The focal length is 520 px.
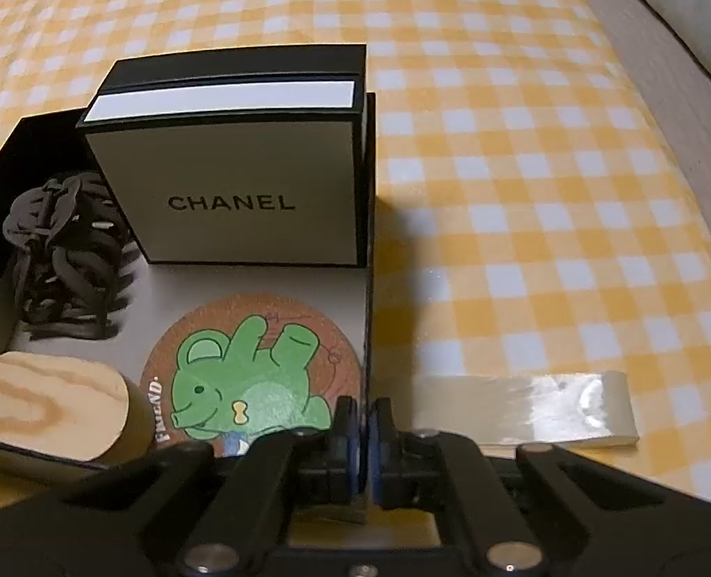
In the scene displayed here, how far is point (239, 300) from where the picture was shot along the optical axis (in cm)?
23.7

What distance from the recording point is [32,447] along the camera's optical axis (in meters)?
0.176

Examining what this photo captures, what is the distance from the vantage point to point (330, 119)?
0.178 meters

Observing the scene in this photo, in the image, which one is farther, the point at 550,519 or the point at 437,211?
the point at 437,211

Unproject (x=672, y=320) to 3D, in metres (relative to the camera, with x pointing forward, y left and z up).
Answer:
(0.234, -0.166, -0.018)

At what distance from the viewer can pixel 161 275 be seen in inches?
9.96

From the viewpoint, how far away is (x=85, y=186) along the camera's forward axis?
0.770 ft

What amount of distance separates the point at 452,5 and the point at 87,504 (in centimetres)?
42.6

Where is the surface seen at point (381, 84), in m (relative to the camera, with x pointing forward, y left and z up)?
(0.324, -0.017, 0.135)

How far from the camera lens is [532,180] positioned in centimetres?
28.3

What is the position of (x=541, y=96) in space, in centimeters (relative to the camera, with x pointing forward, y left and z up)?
(32.0, -12.7, 13.1)

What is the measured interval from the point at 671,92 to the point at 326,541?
40.3 centimetres

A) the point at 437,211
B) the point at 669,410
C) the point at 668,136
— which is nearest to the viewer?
the point at 669,410

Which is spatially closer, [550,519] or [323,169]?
[550,519]

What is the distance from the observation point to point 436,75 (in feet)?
1.082

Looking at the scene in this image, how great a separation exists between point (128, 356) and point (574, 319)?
8.53 inches

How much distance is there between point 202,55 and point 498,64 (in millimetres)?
227

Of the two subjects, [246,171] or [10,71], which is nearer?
[246,171]

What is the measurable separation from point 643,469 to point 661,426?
0.080ft

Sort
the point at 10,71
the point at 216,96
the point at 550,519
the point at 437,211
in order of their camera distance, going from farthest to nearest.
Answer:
the point at 10,71
the point at 437,211
the point at 216,96
the point at 550,519

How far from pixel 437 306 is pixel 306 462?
15.7cm

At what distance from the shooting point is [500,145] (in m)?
0.297

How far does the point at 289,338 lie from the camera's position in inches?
8.81
